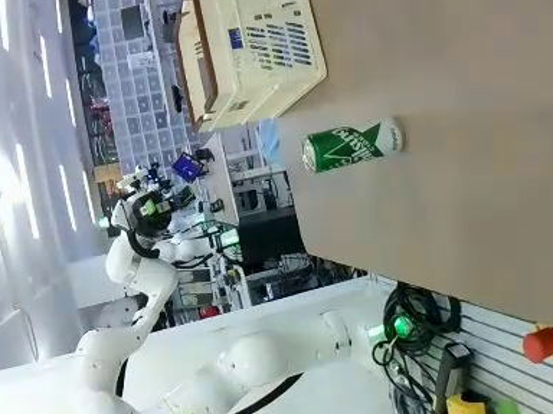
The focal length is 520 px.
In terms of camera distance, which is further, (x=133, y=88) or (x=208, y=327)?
(x=133, y=88)

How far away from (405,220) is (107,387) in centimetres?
71.4

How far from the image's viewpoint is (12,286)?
3.671 metres

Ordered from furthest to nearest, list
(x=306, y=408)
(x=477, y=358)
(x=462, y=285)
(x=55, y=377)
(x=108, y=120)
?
(x=108, y=120) > (x=306, y=408) > (x=55, y=377) > (x=477, y=358) > (x=462, y=285)

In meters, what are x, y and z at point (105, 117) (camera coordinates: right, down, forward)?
(-2.025, -1.087, 5.938)

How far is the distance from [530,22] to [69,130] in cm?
597.0

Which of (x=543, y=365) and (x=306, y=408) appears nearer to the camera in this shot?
(x=543, y=365)

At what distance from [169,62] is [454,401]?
5873 millimetres

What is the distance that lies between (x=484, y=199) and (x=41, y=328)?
4.169 metres

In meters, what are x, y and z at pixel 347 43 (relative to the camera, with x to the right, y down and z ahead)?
(0.105, -0.251, 0.769)

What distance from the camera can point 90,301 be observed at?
5.019 meters

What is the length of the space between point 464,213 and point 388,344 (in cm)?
51.6

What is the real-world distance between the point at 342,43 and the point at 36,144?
16.197 ft

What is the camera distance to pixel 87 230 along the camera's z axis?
18.253ft

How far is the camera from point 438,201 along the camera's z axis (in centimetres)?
61.0

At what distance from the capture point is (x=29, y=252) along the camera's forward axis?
4.171 metres

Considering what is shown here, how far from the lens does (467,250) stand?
0.572 meters

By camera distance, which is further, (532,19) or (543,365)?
(543,365)

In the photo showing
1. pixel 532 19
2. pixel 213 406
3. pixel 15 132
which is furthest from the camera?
pixel 15 132

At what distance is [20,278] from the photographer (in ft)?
12.562

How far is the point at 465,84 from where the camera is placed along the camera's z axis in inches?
19.84

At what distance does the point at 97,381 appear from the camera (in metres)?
1.007

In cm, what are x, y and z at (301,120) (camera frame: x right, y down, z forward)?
(5.0, -18.0, 106.4)
